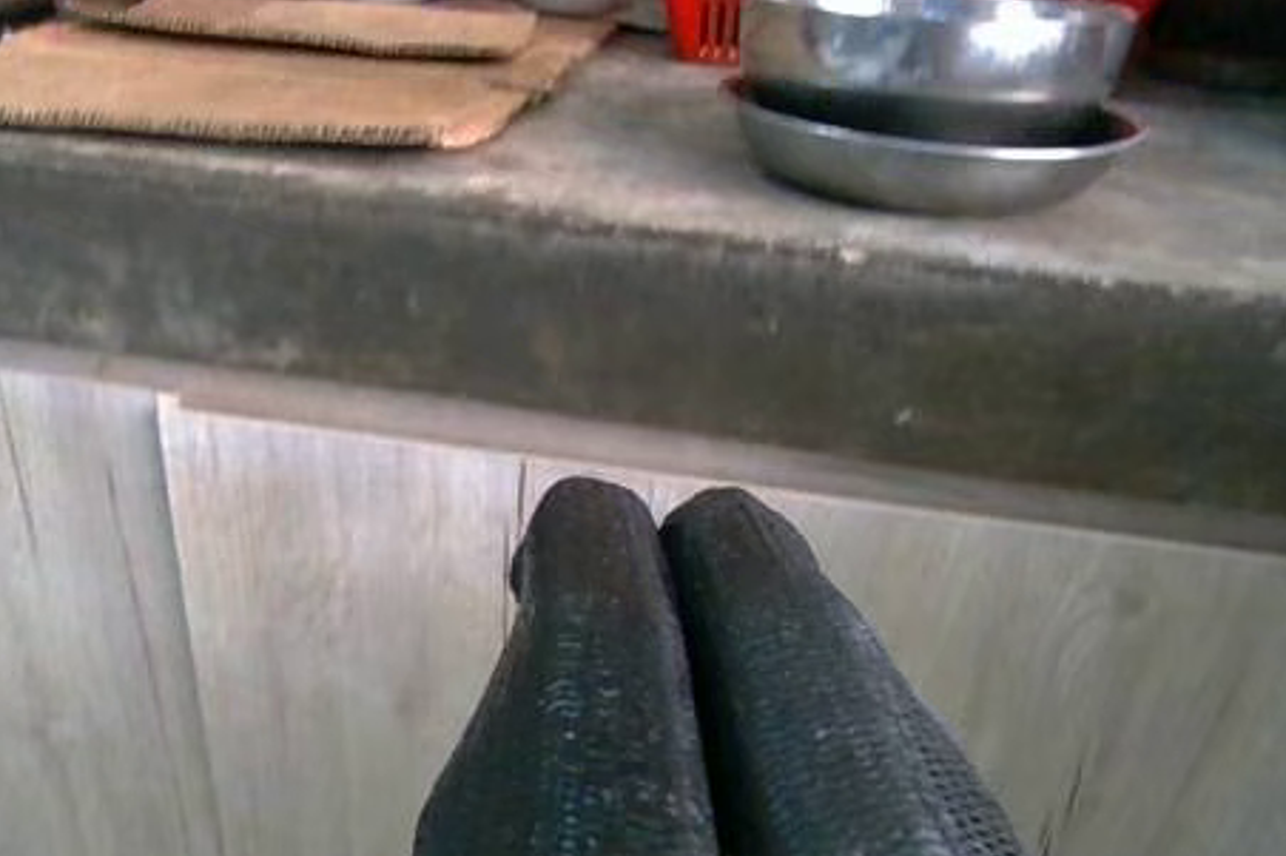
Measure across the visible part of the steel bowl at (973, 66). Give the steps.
Actual span ≈ 13.5 cm
Endpoints: (739, 45), (1116, 80)
Span in the image = √((1116 − 739)² + (80 − 45)²) = 379 px
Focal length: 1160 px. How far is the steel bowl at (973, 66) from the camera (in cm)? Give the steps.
Distance = focal length × actual span ÷ span in the image = 1160 × 13.5 ÷ 379 = 41.3 cm
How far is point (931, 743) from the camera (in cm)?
6.5
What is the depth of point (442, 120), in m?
0.483
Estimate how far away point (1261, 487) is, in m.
0.383
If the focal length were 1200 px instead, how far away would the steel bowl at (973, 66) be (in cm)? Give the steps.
Distance = focal length × actual span ÷ span in the image = 1200 × 13.5 ÷ 379 = 42.7 cm
